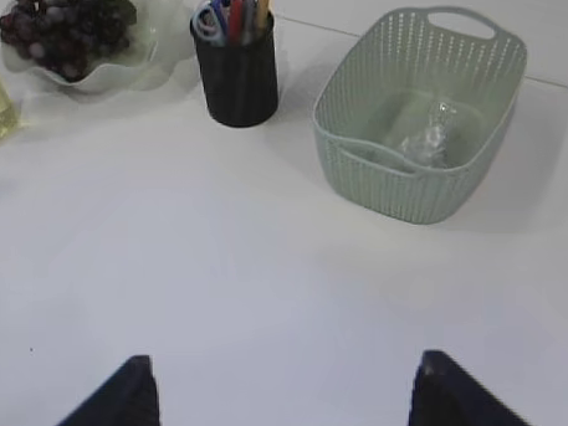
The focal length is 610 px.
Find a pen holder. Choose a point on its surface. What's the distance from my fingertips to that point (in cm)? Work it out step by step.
Where the fingertips would meet: at (281, 370), depth ≈ 12.1 cm
Pen holder: at (239, 73), depth ≈ 60.1 cm
Forward = object depth − fingertip depth = 60.1 − 12.1 = 48.0 cm
Right of the fingertips ≈ -4.6 cm
Down from the fingertips ≈ -19.1 cm
Distance = √(forward² + right² + down²) = √(48.0² + (-4.6)² + (-19.1)²) = 51.9 cm
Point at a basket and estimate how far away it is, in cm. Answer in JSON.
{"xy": [410, 61], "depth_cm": 64.5}
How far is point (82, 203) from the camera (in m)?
0.601
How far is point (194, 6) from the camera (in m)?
0.793
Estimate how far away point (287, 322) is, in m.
0.511
